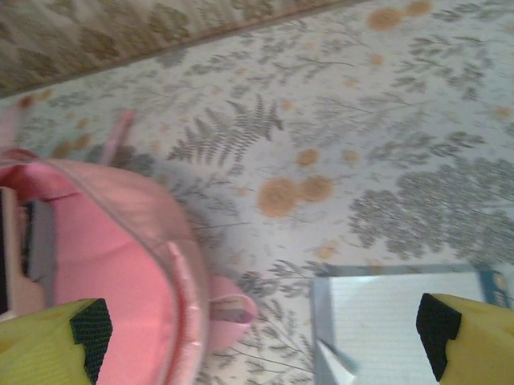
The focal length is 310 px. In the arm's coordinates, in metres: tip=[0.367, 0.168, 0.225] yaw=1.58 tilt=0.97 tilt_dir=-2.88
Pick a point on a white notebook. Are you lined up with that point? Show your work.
White notebook: pixel (401, 320)
Going straight down, the gripper lands at: (342, 339)
Gap right in the image ≈ 0.049 m
Gap up in the image ≈ 0.013 m
Image right, in the arm's axes = (cos(yaw), sin(yaw)) = (cos(1.58), sin(1.58)) = (-0.009, 1.000)
Image up, in the arm's axes = (-sin(yaw), cos(yaw)) = (-1.000, -0.009)
Move = gap right · image right + gap up · image up = 0.049 · (-0.009, 1.000) + 0.013 · (-1.000, -0.009) = (-0.013, 0.049) m
Target = tip + move = (0.367, 0.168) + (-0.013, 0.049) = (0.354, 0.217) m
Length of the move = √((-0.013)² + 0.049²) = 0.051 m
Lined up (within 0.02 m)? 0.051 ≥ 0.02, so no
